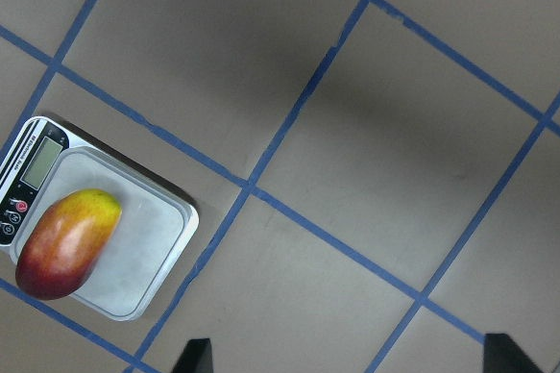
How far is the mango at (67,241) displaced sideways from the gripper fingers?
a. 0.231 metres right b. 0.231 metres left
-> b. 0.231 metres left
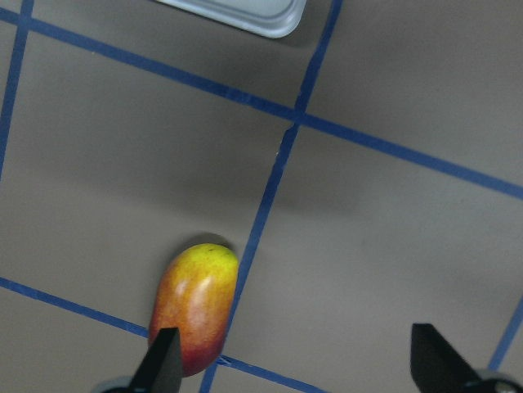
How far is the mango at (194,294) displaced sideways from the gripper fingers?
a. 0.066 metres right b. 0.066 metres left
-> b. 0.066 metres left
